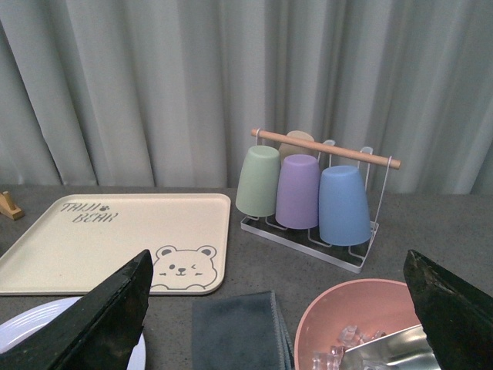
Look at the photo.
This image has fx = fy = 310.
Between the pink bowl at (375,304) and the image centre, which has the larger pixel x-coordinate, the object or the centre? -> the object
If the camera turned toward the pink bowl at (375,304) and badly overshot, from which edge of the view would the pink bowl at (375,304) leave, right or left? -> left
